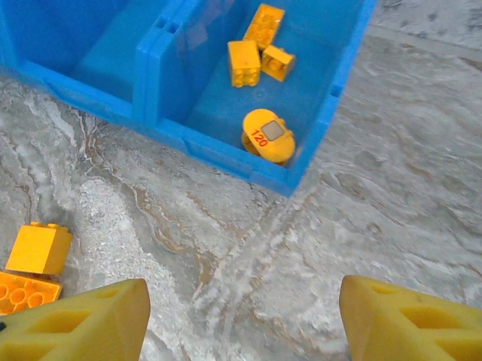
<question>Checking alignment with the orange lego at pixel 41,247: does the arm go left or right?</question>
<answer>left</answer>
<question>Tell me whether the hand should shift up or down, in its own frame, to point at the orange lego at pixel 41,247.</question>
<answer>down</answer>
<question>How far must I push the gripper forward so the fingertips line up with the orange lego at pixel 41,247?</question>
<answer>about 5 inches</answer>
